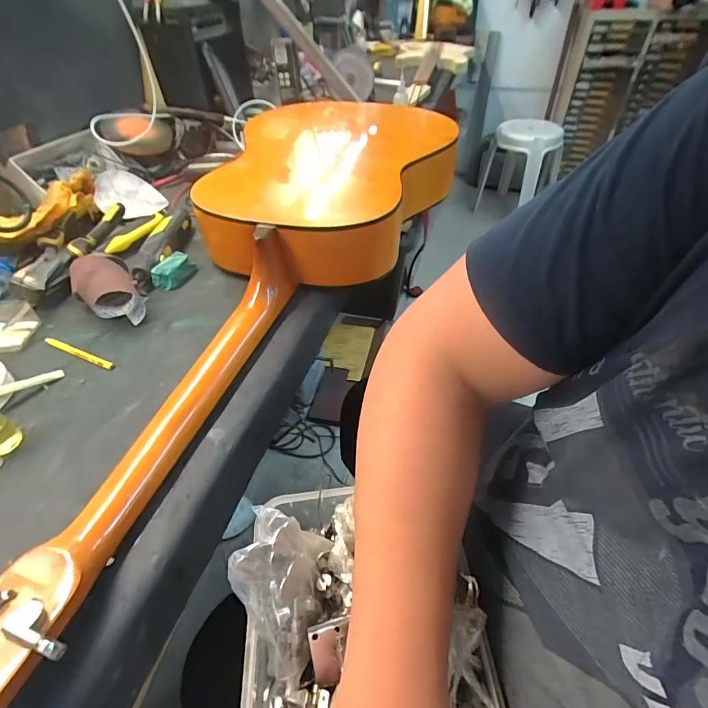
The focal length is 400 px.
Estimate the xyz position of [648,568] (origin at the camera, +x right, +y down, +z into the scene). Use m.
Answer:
(0.157, 0.114, 0.211)

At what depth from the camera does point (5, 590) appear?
249 millimetres

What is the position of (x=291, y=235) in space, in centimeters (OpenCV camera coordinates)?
(-7.3, -13.8, 46.0)

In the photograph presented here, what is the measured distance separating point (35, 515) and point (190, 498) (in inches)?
4.78

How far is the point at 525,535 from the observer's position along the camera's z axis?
0.299 metres

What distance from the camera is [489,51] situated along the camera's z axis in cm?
220.8

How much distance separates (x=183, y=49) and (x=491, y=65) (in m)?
2.124

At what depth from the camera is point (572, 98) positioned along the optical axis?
2.021 metres

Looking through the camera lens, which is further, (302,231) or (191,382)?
(302,231)

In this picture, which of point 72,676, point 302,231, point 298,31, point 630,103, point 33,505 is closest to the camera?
point 72,676

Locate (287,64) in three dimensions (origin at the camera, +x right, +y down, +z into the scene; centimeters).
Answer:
(-15.0, -65.2, 88.9)

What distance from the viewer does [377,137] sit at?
910 millimetres

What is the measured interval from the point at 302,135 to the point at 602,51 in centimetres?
178.4

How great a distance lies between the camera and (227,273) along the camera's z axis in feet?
1.817

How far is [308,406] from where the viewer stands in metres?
1.291

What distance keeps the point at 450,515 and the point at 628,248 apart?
7.90 inches

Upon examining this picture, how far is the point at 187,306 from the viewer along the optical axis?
50.7 cm

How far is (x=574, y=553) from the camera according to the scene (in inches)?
10.40

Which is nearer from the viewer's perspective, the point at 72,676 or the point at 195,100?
the point at 72,676

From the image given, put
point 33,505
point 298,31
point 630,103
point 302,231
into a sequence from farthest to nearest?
point 630,103 → point 298,31 → point 302,231 → point 33,505

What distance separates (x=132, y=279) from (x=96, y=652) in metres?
0.415

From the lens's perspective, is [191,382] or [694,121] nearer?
[694,121]

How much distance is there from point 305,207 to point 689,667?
1.153 m
